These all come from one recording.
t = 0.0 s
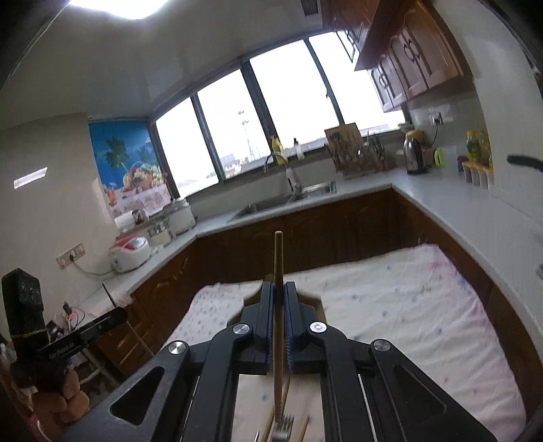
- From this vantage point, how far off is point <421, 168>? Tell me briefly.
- It's 1.01 m away.
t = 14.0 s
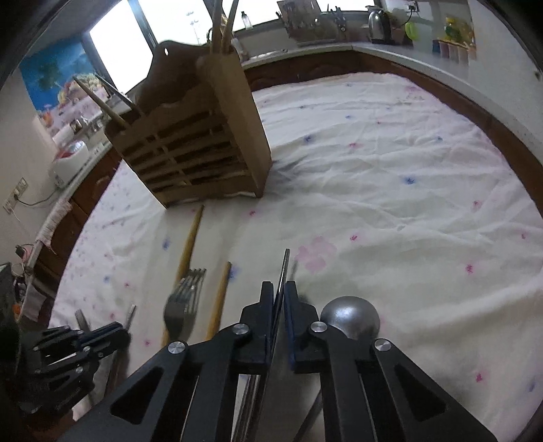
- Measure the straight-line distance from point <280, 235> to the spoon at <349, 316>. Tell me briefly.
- Best guess: 0.08 m.
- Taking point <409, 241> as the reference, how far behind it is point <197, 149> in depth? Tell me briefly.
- Close to 0.04 m.
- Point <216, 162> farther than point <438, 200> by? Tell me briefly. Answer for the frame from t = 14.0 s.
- By about 0.04 m.
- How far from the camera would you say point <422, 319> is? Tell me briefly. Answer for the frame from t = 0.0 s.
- 0.31 m, roughly.
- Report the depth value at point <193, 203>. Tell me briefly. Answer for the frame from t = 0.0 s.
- About 2.18 m.
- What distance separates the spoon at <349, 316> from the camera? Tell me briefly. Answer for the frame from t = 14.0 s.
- 0.11 m or so.
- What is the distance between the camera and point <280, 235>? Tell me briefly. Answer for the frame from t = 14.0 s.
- 0.16 m or so.
